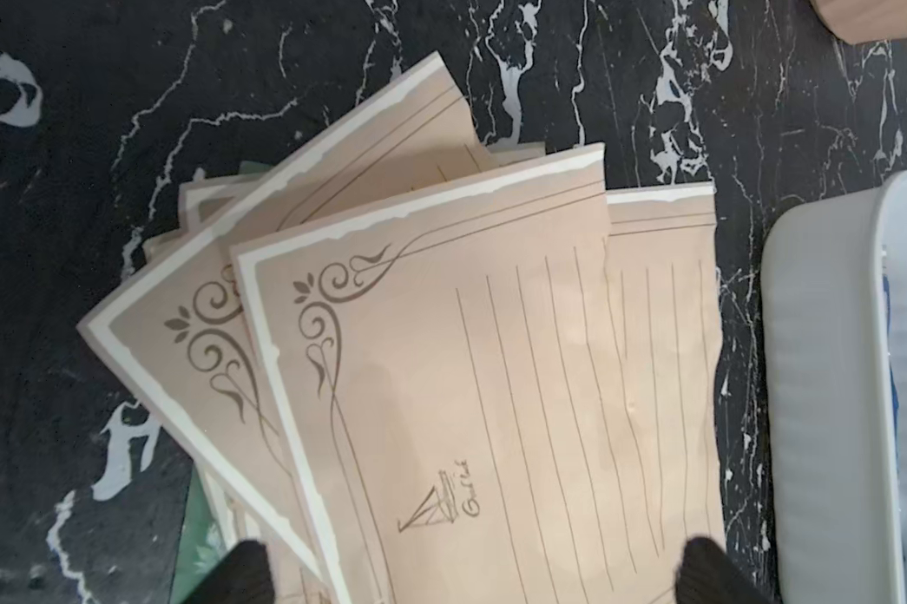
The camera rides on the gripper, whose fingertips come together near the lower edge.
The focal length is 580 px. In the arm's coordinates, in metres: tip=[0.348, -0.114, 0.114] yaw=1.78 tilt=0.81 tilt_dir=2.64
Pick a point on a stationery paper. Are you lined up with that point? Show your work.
Stationery paper: at (430, 312)
Where the gripper would land, going straight down: (316, 468)
Gap right in the image: about 0.032 m
Gap up in the image: about 0.039 m
Image right, in the arm's axes = (cos(yaw), sin(yaw)) = (cos(1.78), sin(1.78)) = (-0.208, 0.978)
Image up, in the arm's axes = (-sin(yaw), cos(yaw)) = (-0.978, -0.208)
Move = gap right * image right + gap up * image up = 0.032 * (-0.208, 0.978) + 0.039 * (-0.978, -0.208) = (-0.045, 0.023) m
Target = tip + move = (0.348, -0.114) + (-0.045, 0.023) = (0.303, -0.091) m
Distance to move = sqrt((-0.045)^2 + 0.023^2) = 0.051 m
Lined up (within 0.02 m)? 0.051 >= 0.02, so no
